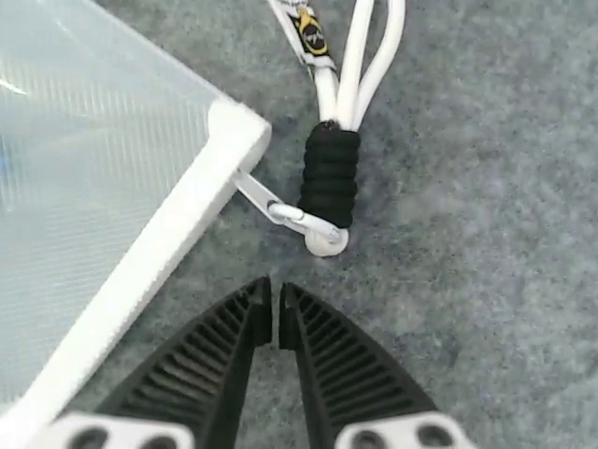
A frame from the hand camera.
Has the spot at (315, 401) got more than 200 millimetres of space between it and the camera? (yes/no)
No.
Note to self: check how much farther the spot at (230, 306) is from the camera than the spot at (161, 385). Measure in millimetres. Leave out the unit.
28
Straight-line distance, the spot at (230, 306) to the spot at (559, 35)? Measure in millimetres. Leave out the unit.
148
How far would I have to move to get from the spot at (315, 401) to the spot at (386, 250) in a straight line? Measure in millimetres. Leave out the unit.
68
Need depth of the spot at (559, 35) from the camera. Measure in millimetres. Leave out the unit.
152
